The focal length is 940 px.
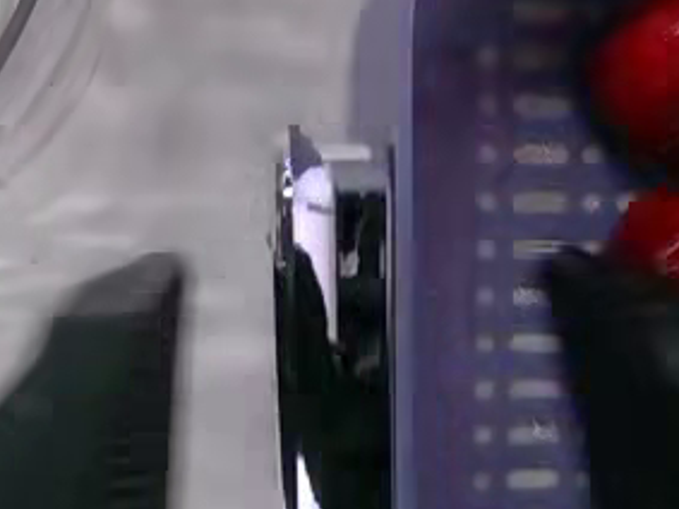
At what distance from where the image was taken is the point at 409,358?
3.73 inches

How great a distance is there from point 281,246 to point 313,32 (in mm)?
58

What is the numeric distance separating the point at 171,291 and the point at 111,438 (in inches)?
1.14

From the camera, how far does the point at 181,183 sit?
5.64 inches

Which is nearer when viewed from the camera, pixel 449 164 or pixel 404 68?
pixel 404 68

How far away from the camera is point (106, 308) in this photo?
0.300 ft

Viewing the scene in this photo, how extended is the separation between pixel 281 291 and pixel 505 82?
0.237 ft

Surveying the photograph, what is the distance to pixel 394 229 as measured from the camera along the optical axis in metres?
0.10

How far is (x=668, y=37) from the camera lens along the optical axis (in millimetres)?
143

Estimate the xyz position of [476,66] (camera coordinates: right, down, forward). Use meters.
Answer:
(0.022, -0.030, 0.151)

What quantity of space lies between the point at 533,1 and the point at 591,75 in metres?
0.01

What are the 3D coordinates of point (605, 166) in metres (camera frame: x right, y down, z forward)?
(0.043, -0.014, 0.155)

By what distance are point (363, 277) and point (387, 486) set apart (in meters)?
0.02

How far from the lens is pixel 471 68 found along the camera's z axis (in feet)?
0.49

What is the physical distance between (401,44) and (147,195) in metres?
0.06

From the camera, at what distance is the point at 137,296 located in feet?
0.31

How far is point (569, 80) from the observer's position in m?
0.15

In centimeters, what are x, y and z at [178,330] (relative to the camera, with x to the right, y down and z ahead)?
(-1.8, 0.8, 10.2)

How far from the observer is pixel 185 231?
14.4cm
